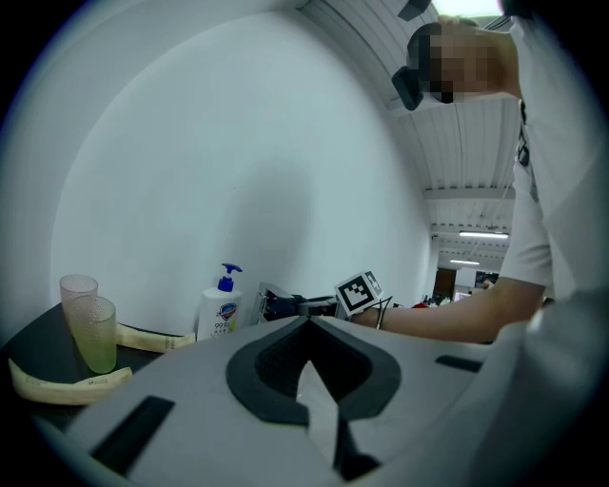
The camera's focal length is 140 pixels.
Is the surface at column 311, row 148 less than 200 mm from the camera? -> no
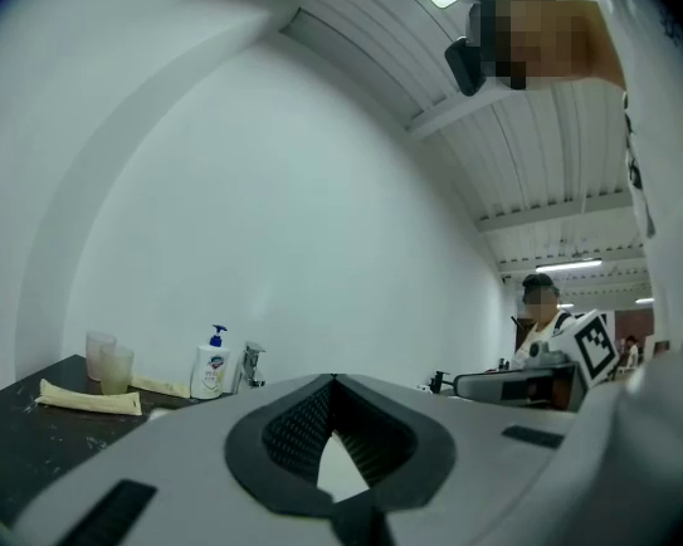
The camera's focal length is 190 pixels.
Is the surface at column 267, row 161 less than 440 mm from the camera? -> no
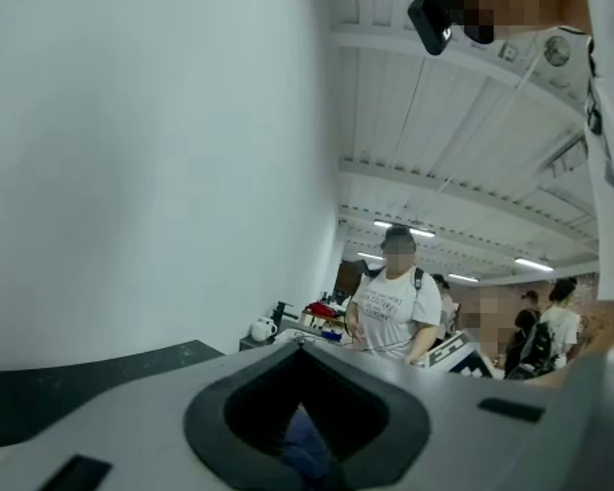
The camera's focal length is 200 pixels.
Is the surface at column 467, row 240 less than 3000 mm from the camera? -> no
